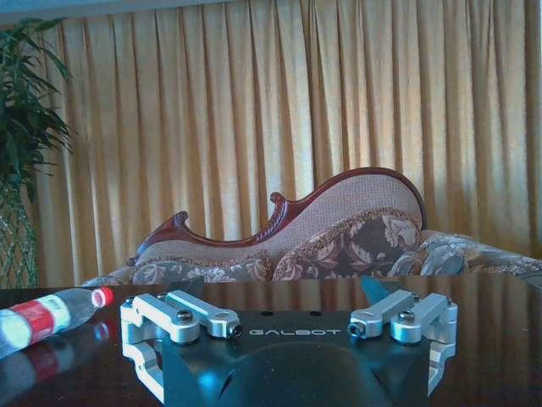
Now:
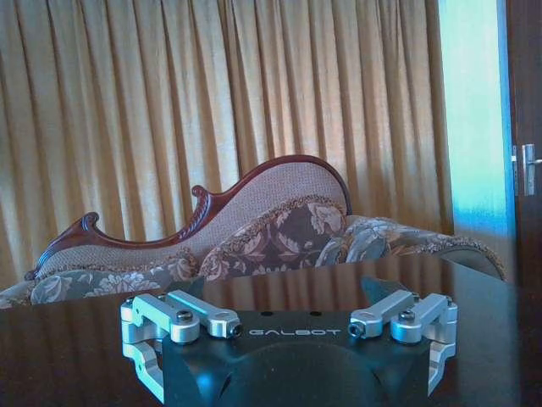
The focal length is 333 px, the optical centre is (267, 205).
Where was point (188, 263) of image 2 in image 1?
[264, 264]
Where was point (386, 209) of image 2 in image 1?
[466, 227]
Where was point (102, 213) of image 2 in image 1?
[189, 212]
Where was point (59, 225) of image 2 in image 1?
[152, 221]
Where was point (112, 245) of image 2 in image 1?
[197, 242]
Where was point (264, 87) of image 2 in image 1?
[343, 100]
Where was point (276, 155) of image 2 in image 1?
[351, 166]
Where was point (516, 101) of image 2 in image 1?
out of view
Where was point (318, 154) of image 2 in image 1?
[394, 167]
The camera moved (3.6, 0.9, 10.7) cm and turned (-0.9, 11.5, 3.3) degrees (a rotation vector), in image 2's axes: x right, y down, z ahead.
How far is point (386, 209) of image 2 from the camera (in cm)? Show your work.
In image 1: (466, 227)
Lens distortion: small
With the camera's turn undone = (466, 227) rotated by (0.9, -11.5, -3.3) degrees = (385, 211)
Disparity in y = 211 - 209 = 2 px, too small to triangulate
Estimated depth ≈ 243.4 cm
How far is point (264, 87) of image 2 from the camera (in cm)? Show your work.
In image 1: (343, 100)
Lens distortion: small
With the camera's turn undone = (343, 100) rotated by (0.9, -11.5, -3.3) degrees = (269, 94)
Disparity in y = 94 - 87 = 7 px, too small to triangulate
Estimated depth ≈ 230.5 cm
